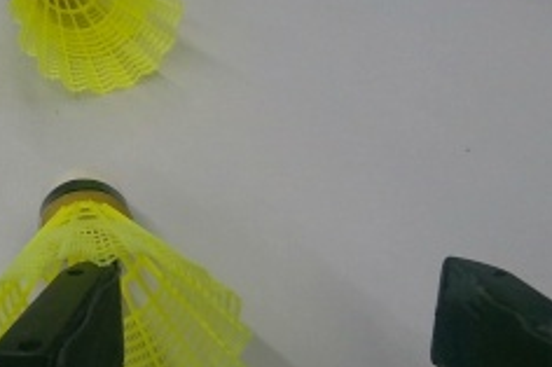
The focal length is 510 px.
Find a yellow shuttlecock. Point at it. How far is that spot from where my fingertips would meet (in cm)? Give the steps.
Where the fingertips would meet: pixel (275, 286), depth ~ 11.2 cm
Yellow shuttlecock: pixel (97, 19), depth ~ 22.0 cm
Forward = object depth - fingertip depth = 22.0 - 11.2 = 10.8 cm
Right of the fingertips ~ -6.9 cm
Down from the fingertips ~ -11.0 cm
Distance = sqrt(forward**2 + right**2 + down**2) = sqrt(10.8**2 + (-6.9)**2 + (-11.0)**2) = 16.9 cm
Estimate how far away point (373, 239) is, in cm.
17.8
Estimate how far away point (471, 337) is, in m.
0.087
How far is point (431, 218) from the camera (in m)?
0.186
